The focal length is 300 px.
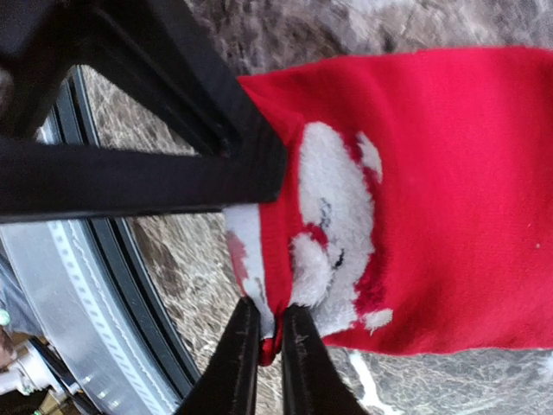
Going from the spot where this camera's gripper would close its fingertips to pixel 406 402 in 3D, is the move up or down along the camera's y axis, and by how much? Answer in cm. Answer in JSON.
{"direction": "down", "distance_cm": 4.5}

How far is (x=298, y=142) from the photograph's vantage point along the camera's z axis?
0.251ft

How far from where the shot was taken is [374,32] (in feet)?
0.197

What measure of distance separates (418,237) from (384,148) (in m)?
0.023

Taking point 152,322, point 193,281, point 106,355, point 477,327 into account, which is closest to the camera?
point 477,327

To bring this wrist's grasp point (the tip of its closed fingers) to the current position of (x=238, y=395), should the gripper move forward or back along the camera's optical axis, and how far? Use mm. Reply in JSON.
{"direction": "back", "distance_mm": 35}

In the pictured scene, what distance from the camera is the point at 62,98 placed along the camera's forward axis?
0.453 feet

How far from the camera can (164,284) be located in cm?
13.5

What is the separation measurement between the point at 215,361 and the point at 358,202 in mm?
51

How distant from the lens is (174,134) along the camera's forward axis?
0.332ft

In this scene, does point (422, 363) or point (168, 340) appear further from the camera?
point (168, 340)

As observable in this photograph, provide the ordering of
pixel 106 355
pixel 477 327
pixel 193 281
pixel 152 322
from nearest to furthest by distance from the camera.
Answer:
pixel 477 327 → pixel 193 281 → pixel 152 322 → pixel 106 355

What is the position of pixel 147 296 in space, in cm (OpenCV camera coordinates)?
(-6.7, 4.9, 15.1)

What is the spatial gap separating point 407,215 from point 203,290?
0.089 meters

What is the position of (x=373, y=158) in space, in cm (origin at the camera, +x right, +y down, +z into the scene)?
(2.6, -1.2, 6.8)

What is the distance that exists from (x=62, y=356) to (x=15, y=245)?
0.251 m

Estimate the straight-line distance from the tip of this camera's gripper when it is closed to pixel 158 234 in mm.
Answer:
69

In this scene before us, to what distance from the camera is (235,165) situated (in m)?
0.061

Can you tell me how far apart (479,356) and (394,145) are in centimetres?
7.3

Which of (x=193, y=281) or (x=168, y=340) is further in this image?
(x=168, y=340)

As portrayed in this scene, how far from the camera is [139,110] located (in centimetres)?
10.7

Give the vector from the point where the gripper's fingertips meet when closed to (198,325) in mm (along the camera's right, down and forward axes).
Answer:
(-35, 27, 53)

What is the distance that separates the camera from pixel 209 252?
0.366 ft

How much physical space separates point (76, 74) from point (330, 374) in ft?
0.559

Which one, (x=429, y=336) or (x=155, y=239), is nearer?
(x=429, y=336)

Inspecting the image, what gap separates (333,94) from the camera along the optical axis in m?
0.068

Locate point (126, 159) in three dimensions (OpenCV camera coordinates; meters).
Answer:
(-0.022, -0.008, 0.043)
